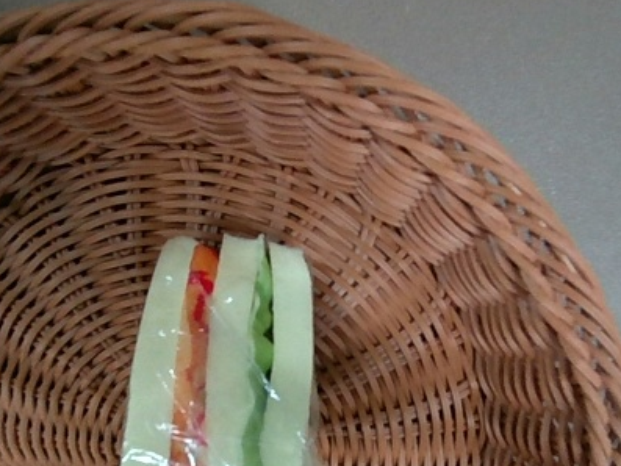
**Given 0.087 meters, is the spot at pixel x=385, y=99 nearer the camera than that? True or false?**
False

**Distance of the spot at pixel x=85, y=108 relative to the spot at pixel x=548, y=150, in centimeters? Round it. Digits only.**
15

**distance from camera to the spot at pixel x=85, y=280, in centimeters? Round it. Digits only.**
21

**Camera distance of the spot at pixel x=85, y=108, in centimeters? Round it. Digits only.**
19

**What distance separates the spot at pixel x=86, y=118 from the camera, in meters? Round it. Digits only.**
0.19

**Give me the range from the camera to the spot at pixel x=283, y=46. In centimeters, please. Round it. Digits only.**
16

